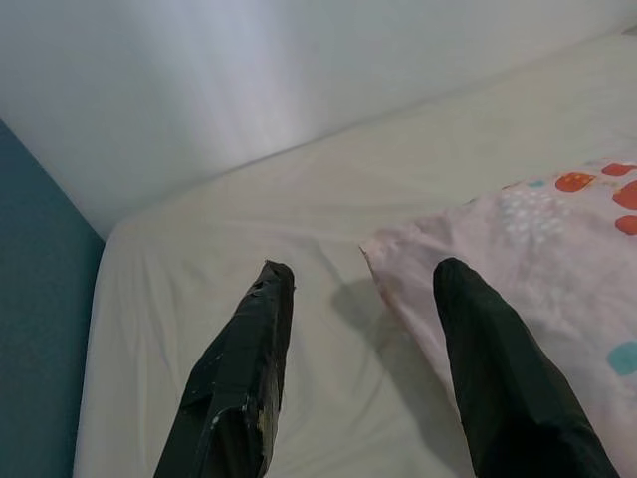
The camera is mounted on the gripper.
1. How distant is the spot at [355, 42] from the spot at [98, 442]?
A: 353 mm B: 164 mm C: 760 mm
C
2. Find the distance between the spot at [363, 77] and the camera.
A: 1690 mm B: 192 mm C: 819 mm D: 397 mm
C
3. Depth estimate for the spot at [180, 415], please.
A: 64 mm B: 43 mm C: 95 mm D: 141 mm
A
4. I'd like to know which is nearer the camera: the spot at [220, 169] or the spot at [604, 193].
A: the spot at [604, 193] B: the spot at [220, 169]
A
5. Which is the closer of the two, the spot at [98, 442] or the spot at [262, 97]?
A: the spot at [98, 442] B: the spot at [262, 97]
A
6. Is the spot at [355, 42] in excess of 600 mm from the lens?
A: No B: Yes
B
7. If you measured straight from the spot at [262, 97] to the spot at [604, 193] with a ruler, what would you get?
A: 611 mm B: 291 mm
A
